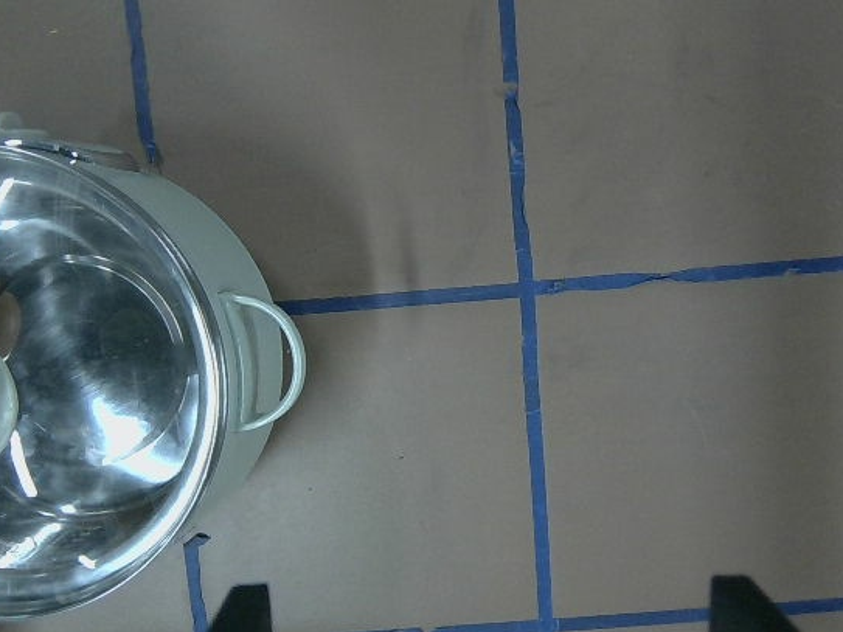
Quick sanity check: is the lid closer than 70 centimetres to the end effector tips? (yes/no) yes
